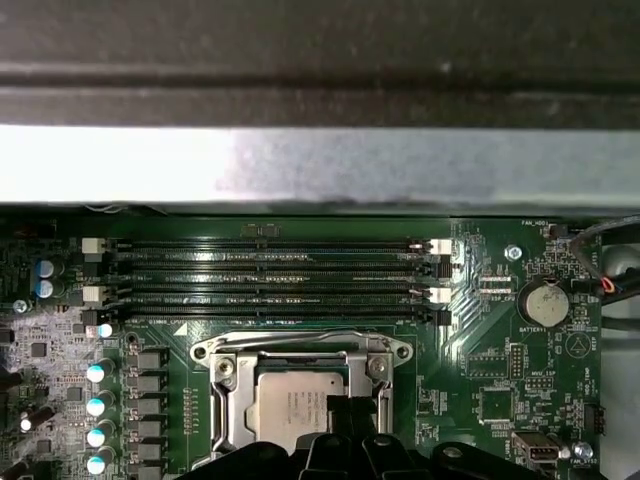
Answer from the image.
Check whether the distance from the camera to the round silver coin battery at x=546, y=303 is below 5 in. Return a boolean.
false
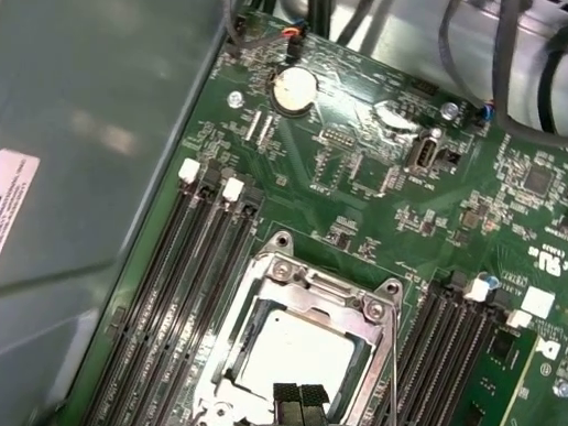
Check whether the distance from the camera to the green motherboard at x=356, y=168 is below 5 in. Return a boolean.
false
